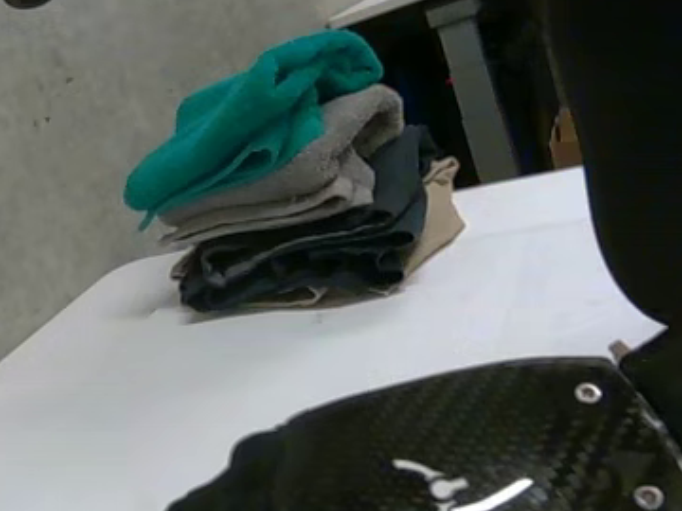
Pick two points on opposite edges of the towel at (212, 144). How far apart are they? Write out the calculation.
Real size: about 25.8 cm
Endpoints: (123, 196), (373, 52)
Apparent size = sqrt((373 - 123)^2 + (196 - 52)^2) = 289 px
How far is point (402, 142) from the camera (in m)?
0.67
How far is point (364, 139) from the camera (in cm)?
66.1
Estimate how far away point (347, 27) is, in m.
1.79
